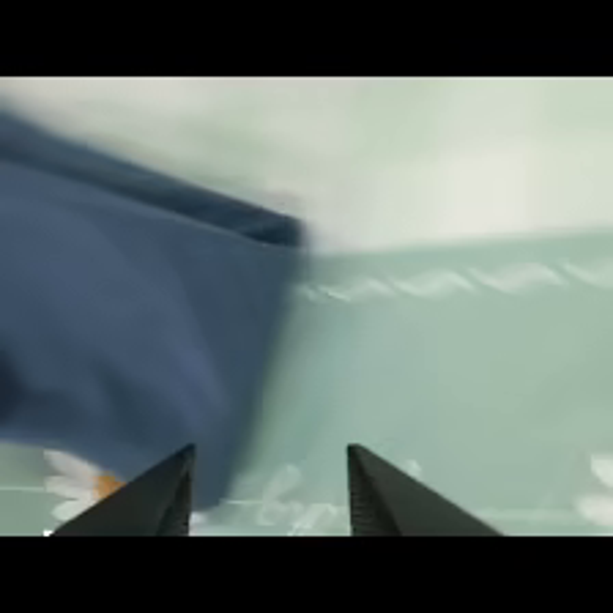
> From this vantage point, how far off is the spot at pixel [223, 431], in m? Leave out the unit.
0.361
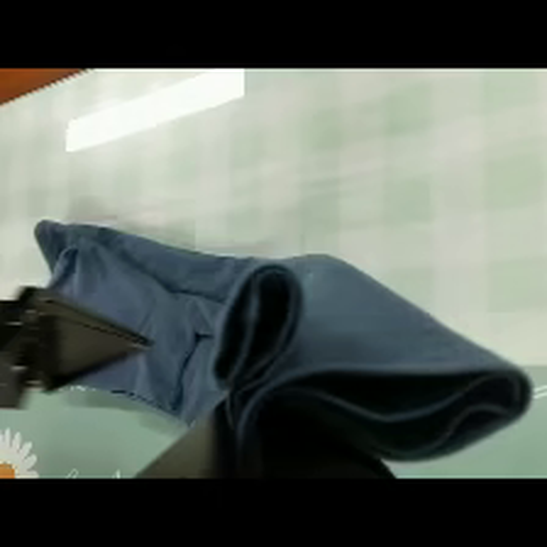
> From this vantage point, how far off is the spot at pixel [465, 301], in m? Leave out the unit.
0.429
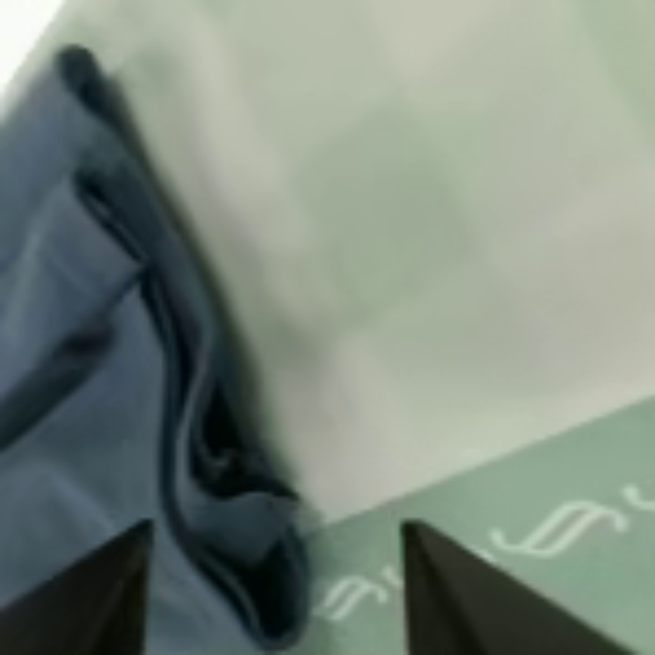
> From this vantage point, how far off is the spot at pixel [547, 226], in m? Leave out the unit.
0.222
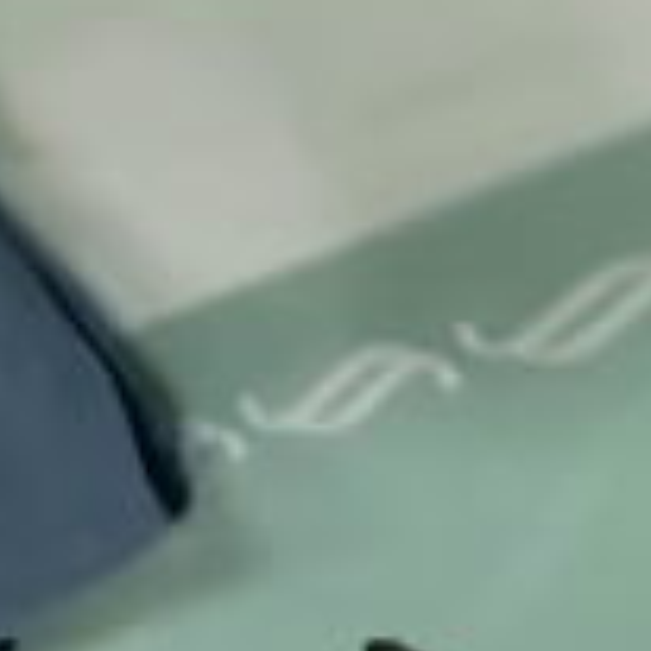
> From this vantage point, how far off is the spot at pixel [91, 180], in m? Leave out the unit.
0.219
